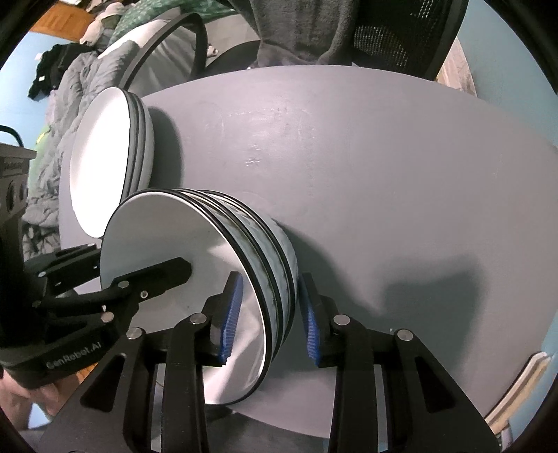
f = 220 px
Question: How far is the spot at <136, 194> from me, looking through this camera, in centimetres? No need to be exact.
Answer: 9 cm

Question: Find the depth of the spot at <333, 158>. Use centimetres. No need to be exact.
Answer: 14 cm

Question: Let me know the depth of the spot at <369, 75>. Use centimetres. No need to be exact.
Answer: 12 cm

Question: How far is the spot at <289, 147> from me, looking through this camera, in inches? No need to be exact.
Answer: 6 in

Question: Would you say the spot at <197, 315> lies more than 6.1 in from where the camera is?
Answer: no

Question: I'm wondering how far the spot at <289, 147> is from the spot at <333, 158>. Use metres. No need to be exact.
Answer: 0.03 m

